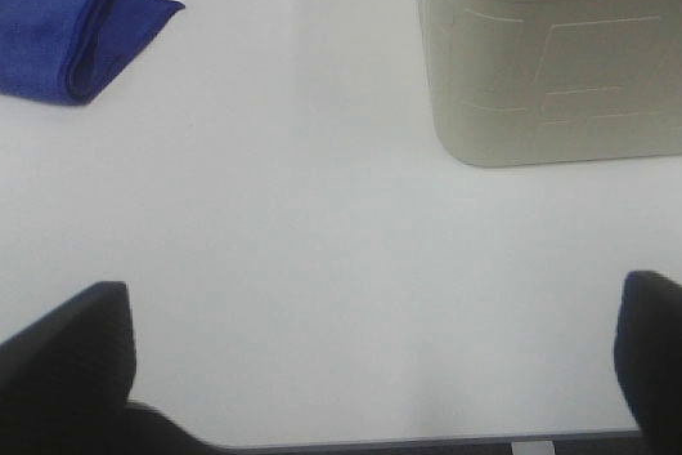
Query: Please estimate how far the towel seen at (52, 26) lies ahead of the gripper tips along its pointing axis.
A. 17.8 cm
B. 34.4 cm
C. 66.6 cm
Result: B
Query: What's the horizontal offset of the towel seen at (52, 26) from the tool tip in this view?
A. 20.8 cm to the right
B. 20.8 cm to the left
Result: B
